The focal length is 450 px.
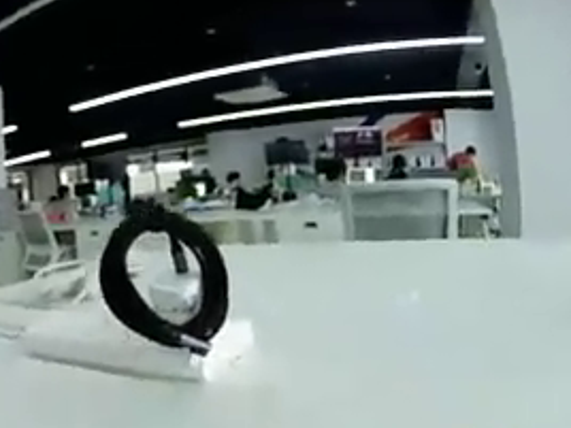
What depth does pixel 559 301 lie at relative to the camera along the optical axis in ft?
1.641

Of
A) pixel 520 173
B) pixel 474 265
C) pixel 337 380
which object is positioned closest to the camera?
pixel 337 380

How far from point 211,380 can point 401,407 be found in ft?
0.494

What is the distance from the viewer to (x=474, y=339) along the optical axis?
39.6cm

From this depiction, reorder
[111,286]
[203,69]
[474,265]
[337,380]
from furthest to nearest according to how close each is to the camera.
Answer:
1. [203,69]
2. [474,265]
3. [337,380]
4. [111,286]

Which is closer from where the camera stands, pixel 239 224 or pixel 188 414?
pixel 188 414

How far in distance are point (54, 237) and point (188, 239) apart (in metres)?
3.406

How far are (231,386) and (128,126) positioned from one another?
4887 mm

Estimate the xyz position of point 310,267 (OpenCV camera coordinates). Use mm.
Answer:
(49, 102, 875)

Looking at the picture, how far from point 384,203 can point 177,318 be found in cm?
142.6

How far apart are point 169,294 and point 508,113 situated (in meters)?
2.792

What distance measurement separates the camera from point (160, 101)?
478.2cm

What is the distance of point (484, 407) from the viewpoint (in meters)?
0.261

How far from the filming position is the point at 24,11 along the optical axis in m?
3.131

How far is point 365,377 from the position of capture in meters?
0.331

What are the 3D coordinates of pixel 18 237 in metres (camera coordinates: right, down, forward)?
(-2.233, 0.163, 3.314)

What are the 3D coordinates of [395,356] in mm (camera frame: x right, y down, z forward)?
(99, 120, 371)

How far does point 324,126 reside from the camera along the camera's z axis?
5081 mm

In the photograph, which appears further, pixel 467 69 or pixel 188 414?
pixel 467 69

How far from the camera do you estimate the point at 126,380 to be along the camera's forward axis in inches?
13.14

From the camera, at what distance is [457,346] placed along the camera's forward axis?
1.257 feet

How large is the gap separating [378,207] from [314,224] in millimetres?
944

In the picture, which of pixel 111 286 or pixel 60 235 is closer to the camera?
pixel 111 286
